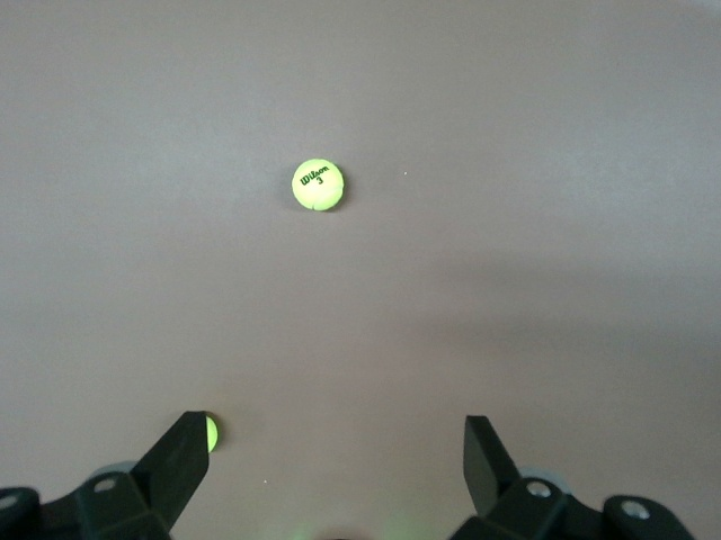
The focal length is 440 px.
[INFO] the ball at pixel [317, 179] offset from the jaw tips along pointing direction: 421 mm
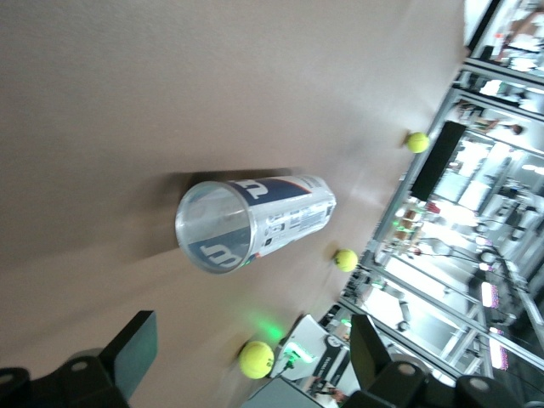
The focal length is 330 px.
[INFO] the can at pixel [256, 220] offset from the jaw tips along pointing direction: 96 mm
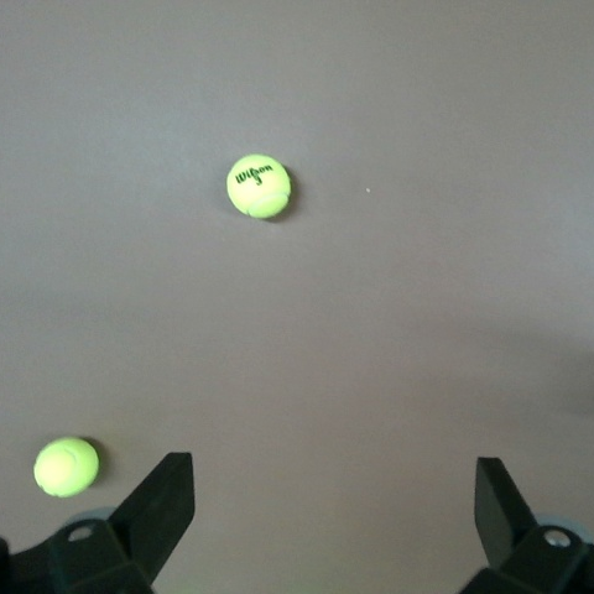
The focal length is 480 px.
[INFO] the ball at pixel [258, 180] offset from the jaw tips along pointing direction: 363 mm
